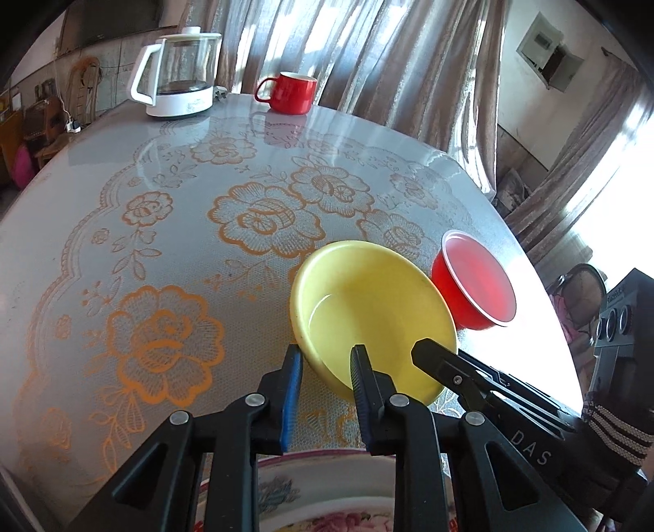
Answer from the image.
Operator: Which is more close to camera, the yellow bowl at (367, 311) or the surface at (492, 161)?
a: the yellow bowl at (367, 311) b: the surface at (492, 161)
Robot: a: the yellow bowl at (367, 311)
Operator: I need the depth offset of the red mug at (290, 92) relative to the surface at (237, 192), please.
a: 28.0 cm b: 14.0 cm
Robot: b: 14.0 cm
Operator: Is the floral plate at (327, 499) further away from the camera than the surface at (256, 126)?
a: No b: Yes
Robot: a: No
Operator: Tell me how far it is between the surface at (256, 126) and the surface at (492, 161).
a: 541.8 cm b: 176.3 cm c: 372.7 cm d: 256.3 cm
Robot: b: 176.3 cm
